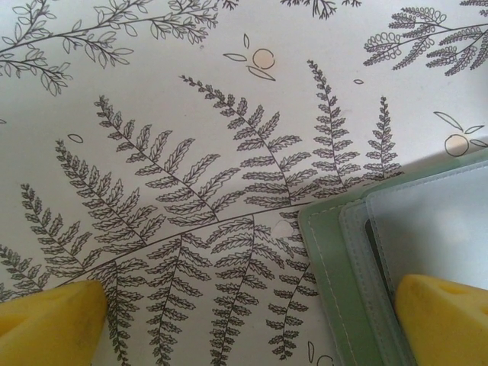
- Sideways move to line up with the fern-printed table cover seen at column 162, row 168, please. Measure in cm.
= left by 3
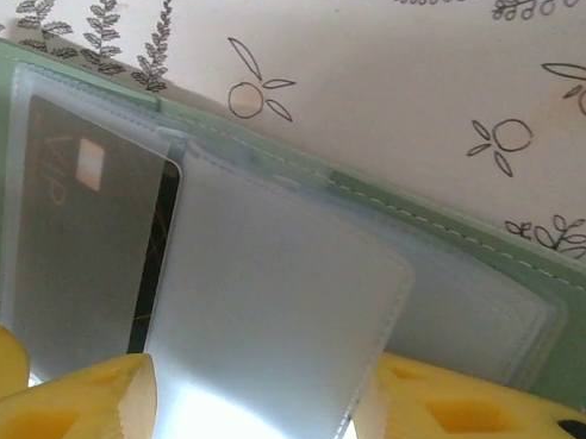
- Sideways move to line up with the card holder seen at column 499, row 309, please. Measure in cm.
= right by 4
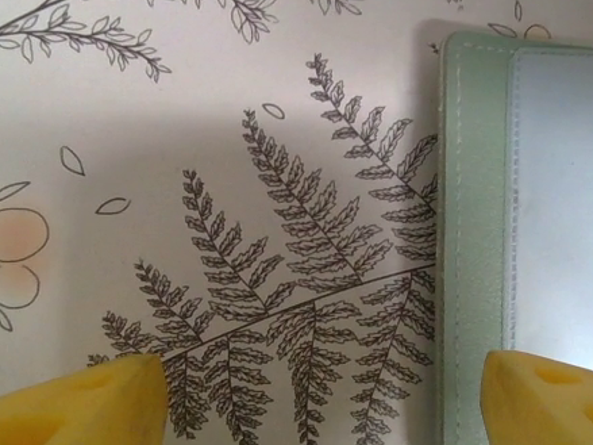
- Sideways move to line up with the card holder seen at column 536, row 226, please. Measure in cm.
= right by 5
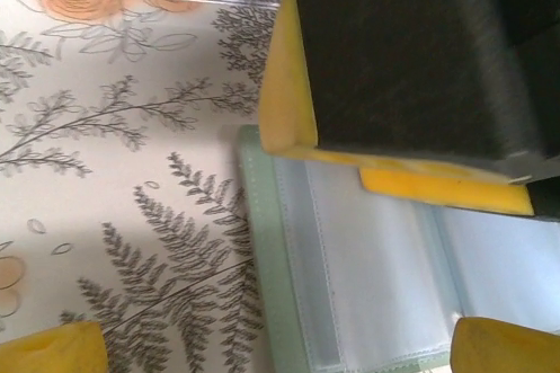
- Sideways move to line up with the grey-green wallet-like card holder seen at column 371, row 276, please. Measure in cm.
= right by 4
